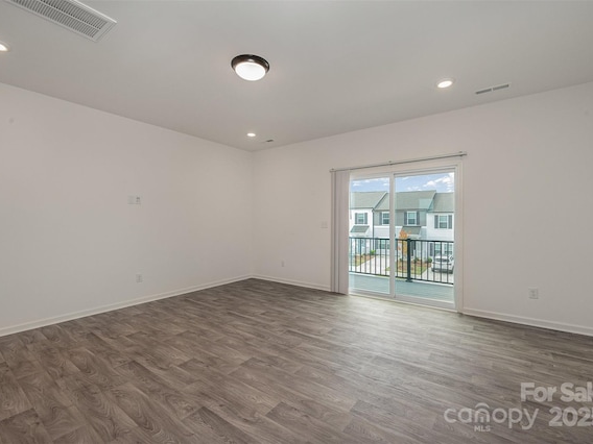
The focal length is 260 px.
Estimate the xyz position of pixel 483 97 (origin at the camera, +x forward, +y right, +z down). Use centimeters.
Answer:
(336, 238, -159)

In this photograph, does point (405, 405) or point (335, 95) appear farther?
point (335, 95)

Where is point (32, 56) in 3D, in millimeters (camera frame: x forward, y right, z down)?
(2503, -2536, -1590)

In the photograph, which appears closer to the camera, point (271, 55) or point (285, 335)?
point (271, 55)

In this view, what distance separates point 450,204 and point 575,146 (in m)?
1.42

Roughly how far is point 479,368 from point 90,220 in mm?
4878

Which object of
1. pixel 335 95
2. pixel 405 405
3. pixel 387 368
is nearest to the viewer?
pixel 405 405

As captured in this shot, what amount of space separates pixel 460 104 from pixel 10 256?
593cm

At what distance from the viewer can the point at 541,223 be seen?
10.6 ft

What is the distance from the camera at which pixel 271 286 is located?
17.4 ft

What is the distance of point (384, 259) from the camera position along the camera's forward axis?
489 cm

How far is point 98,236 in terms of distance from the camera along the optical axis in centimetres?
374

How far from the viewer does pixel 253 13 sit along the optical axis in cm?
197

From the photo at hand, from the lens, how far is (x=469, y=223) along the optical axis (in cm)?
367

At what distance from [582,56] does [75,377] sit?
5425 millimetres

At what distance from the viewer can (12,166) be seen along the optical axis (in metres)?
3.06

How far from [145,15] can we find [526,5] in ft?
9.30

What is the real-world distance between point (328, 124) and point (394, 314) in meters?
3.09

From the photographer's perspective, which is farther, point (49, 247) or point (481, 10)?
point (49, 247)

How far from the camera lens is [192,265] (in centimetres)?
491

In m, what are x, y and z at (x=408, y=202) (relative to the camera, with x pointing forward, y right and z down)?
(4.28, 1.82, -0.31)

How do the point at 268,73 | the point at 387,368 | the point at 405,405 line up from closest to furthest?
1. the point at 405,405
2. the point at 387,368
3. the point at 268,73

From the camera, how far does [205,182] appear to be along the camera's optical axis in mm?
5148
